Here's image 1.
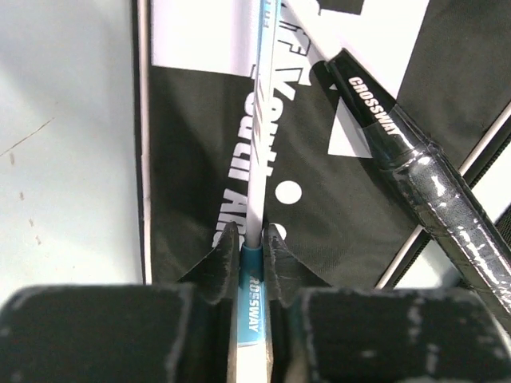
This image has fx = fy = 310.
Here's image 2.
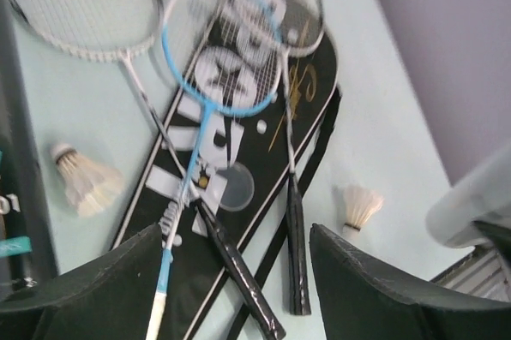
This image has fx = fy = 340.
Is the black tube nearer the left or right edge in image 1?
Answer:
right
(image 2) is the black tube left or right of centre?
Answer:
left
